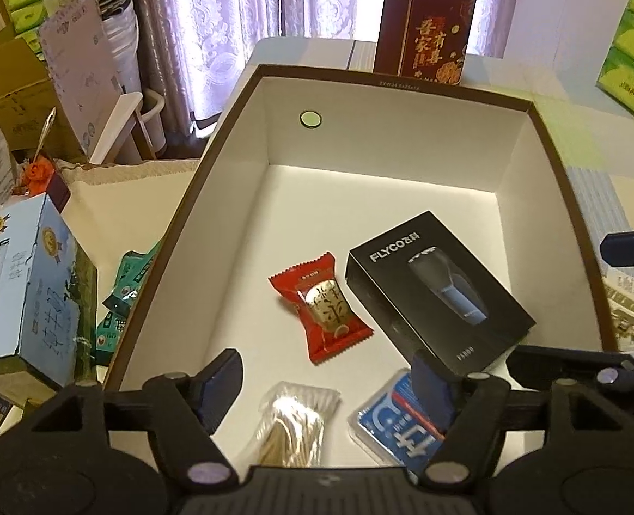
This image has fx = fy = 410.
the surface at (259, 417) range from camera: 25.2 centimeters
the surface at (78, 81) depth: 81.5 centimeters
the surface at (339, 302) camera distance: 27.9 centimeters
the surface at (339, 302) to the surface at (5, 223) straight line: 50.4 centimeters
